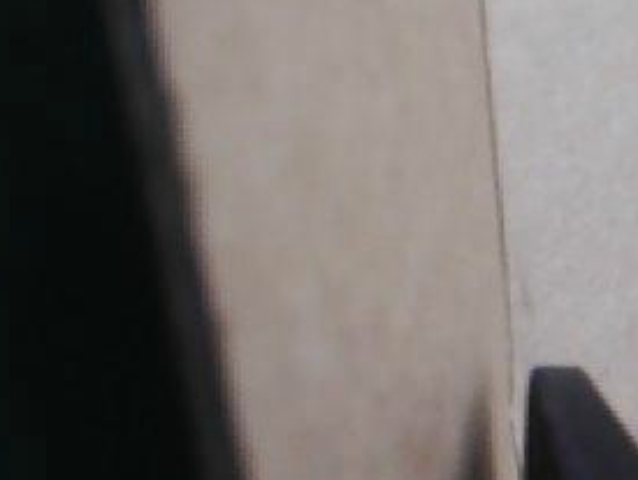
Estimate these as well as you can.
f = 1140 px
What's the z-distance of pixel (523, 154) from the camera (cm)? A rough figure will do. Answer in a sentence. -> From the viewpoint of this photo, pixel (523, 154) is 16 cm away.
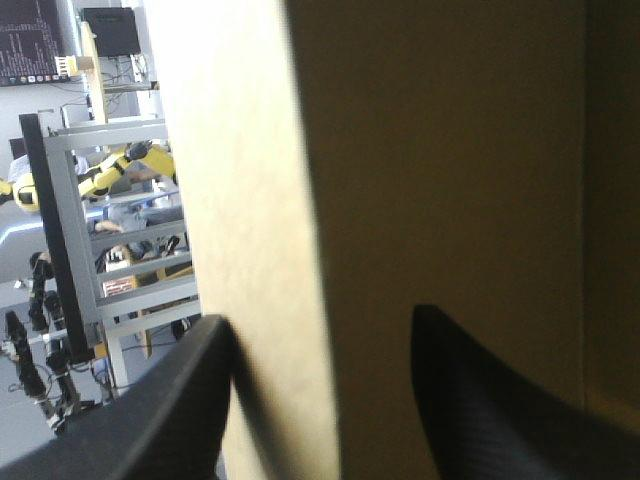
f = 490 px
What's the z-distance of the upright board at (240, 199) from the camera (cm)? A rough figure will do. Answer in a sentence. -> From the viewpoint of this photo, the upright board at (240, 199) is 10 cm away.
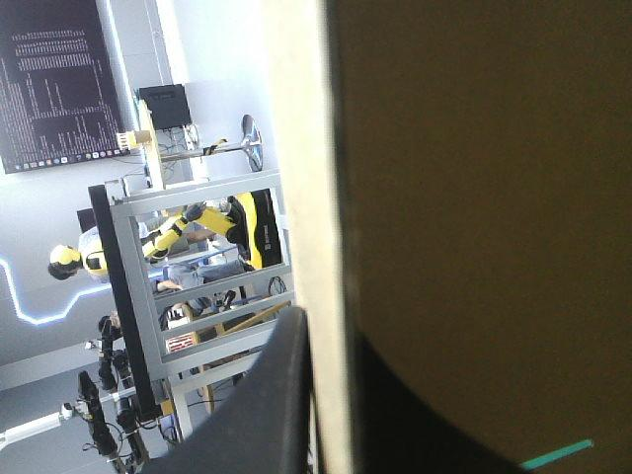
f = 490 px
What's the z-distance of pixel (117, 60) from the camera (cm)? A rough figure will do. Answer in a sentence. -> From the viewpoint of this photo, pixel (117, 60) is 402 cm away.
